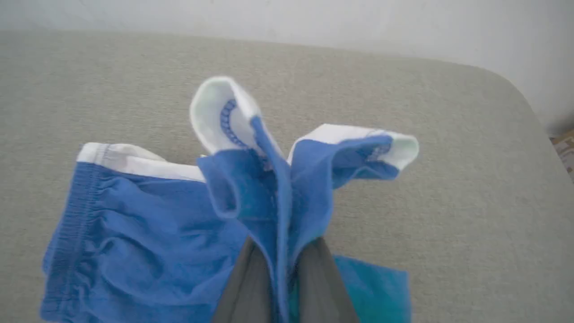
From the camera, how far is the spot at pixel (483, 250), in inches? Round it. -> 8 inches
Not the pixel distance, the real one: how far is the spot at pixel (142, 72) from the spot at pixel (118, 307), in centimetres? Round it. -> 26 centimetres
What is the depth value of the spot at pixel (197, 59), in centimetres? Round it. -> 31 centimetres
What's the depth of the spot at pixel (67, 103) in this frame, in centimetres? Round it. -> 25 centimetres
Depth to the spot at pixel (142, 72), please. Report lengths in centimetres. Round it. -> 28 centimetres
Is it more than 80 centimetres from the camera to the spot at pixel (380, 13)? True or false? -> false
